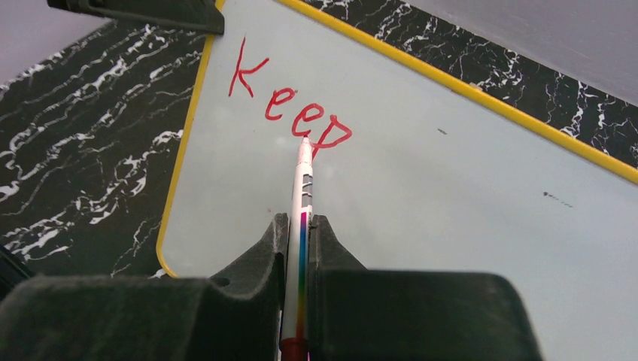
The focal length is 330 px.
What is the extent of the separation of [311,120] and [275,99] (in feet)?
0.101

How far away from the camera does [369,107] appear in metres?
0.203

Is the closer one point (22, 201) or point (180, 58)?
point (22, 201)

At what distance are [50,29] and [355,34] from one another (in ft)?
1.876

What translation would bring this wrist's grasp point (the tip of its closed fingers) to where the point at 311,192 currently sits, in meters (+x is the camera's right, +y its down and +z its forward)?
(0.004, -0.014, 0.010)

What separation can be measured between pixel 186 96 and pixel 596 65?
0.654 metres

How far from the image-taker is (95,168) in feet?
1.332

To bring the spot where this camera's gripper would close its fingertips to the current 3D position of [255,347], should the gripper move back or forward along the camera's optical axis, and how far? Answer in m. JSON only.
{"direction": "back", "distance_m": 0.091}

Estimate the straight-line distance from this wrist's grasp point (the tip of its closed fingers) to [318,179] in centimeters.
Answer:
8.3

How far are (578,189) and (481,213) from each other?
0.160 feet

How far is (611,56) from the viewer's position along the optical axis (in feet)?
1.679

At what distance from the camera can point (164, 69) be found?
1.624ft

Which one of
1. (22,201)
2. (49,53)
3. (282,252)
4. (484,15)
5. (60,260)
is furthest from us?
(484,15)

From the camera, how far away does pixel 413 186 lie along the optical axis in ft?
0.671

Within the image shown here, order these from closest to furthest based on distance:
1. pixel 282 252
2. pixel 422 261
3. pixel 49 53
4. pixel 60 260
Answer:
pixel 282 252
pixel 422 261
pixel 60 260
pixel 49 53

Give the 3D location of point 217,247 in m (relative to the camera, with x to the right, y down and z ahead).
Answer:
(-0.089, 0.056, 0.284)

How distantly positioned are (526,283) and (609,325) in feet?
0.147

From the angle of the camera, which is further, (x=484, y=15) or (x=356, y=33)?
(x=484, y=15)

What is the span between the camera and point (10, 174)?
394 millimetres

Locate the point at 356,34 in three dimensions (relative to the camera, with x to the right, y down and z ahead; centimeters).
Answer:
(2.2, -8.9, 19.3)

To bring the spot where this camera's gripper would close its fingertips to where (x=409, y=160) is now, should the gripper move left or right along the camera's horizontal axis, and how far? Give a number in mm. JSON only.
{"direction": "right", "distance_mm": 63}

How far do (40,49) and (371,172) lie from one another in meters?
0.579

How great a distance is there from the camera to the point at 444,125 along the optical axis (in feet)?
0.617

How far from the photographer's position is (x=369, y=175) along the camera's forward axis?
0.703 ft

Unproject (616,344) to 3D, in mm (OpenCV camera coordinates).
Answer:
(166, 89, 180)

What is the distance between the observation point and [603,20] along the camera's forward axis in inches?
19.24
